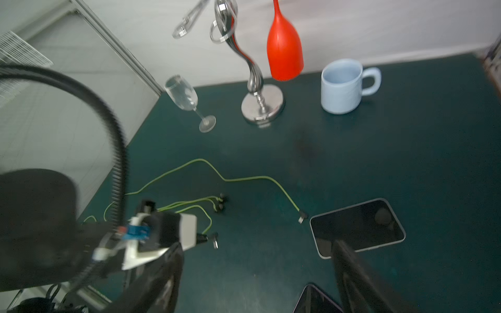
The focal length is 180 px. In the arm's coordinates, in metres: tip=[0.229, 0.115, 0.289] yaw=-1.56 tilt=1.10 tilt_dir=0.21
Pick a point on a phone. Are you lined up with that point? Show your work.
Phone: at (366, 224)
Spot straight below the gripper: (311, 273)
Gap right in the picture ~ 0.109 m
Gap up in the picture ~ 0.070 m
Picture right, in the arm's axes = (cos(yaw), sin(yaw)) = (cos(-1.56), sin(-1.56)) = (0.011, -1.000)
Picture up, in the arm's axes = (-sin(yaw), cos(yaw)) = (1.000, 0.011)
Move = gap right * picture right + gap up * picture up = 0.109 * (0.011, -1.000) + 0.070 * (1.000, 0.011) = (0.071, -0.108) m
Target = tip + move = (0.229, 0.115) + (0.071, -0.108) = (0.300, 0.007) m
Distance to move = sqrt(0.071**2 + (-0.108)**2) = 0.129 m
Lined up (within 0.02 m)? 0.129 >= 0.02, so no
